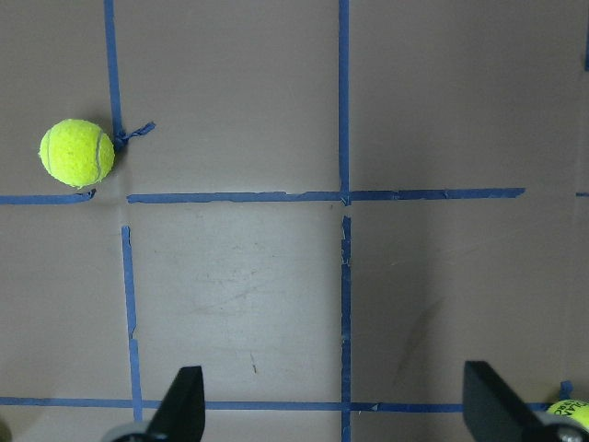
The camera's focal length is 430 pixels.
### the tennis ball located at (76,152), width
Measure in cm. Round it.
about 6 cm

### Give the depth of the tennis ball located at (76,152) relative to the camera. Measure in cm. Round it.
about 40 cm

